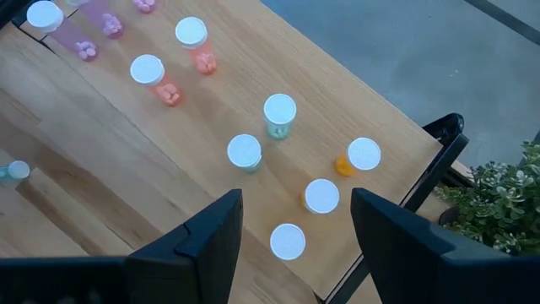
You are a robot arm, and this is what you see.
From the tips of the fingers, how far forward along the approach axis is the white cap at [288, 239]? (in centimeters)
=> 7.2
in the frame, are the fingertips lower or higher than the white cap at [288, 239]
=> higher
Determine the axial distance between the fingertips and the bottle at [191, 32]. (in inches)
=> 6.2
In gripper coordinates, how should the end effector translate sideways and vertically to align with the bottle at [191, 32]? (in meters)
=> left 0.082, up 0.070
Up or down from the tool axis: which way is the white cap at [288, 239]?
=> down
